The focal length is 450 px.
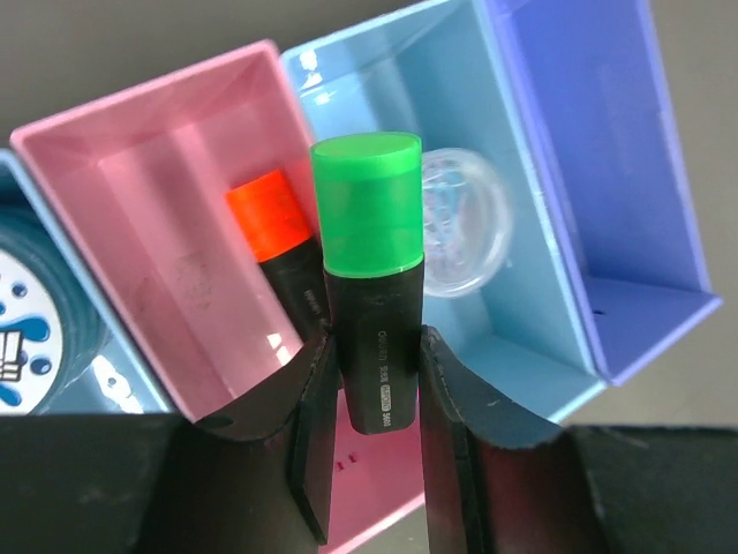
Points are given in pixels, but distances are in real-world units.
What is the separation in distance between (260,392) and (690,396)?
35.8 centimetres

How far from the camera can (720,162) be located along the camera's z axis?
30.4cm

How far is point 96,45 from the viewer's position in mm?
174

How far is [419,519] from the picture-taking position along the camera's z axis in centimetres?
26.4

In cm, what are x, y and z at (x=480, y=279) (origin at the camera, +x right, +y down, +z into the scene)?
(4.5, 0.1, 19.1)

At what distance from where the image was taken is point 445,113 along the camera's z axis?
198mm

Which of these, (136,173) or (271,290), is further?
(271,290)

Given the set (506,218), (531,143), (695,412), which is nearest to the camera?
(531,143)

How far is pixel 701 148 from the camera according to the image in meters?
0.295

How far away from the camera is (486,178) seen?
0.187 meters

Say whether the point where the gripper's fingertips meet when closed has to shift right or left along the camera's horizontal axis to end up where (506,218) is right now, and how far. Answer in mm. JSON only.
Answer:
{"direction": "right", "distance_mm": 55}

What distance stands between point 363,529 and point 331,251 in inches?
4.34

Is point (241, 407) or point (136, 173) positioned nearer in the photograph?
point (241, 407)

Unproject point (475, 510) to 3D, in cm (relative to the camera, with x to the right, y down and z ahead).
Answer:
(1.4, 3.1, 6.0)

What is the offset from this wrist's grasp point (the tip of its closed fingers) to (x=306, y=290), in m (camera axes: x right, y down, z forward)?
(-0.031, -0.014, 0.050)

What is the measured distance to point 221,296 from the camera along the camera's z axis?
0.665ft

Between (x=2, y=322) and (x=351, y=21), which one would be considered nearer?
(x=2, y=322)

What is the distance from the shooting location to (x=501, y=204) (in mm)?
189

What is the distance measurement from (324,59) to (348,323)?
9.2cm

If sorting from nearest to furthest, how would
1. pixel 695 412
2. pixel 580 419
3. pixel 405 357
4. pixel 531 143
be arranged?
pixel 405 357
pixel 531 143
pixel 580 419
pixel 695 412

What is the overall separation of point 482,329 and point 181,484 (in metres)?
0.227

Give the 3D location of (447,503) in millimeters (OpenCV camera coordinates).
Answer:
(12, 37, 74)

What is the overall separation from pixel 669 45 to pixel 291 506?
13.05 inches

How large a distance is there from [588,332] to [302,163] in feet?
0.444

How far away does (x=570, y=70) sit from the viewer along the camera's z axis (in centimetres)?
21.8

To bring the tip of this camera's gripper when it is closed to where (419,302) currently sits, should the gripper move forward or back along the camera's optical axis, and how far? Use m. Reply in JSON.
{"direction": "back", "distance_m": 0.021}

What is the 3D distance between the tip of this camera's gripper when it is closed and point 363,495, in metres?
0.074
